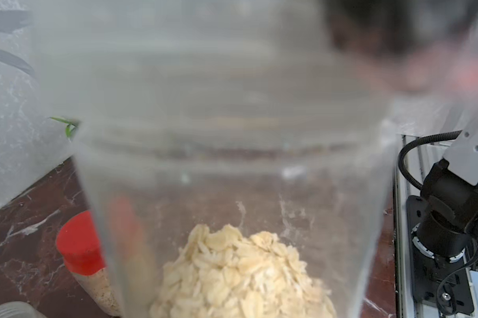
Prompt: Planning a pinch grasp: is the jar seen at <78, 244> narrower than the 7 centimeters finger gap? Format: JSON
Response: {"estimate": true}

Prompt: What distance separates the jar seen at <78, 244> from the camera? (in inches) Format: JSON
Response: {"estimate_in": 11.0}

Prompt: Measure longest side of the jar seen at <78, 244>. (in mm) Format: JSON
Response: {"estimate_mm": 103}

